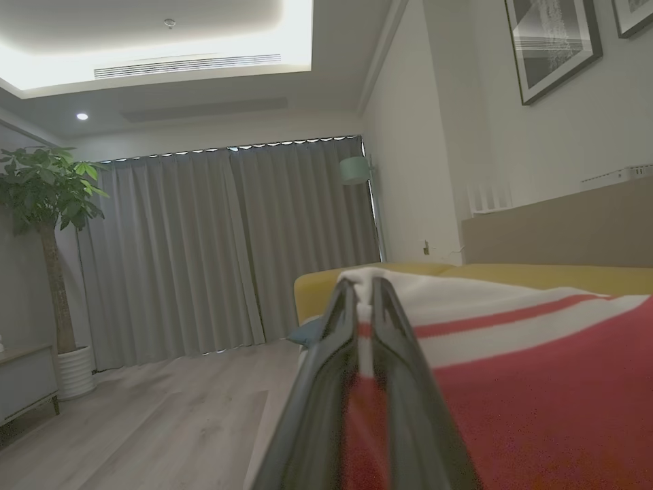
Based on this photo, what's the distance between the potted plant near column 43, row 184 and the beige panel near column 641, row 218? Around 342.7 centimeters, point to point.
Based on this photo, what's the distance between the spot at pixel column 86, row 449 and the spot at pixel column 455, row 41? Around 294.9 centimeters, point to point.
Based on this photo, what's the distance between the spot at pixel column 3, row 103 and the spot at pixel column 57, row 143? Around 65.5 centimeters, point to point.
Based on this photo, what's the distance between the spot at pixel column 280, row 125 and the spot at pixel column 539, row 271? Around 330.4 centimeters, point to point.
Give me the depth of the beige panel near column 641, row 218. Its depth is about 73.2 centimeters.
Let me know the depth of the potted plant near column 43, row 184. About 260.3 centimeters from the camera.
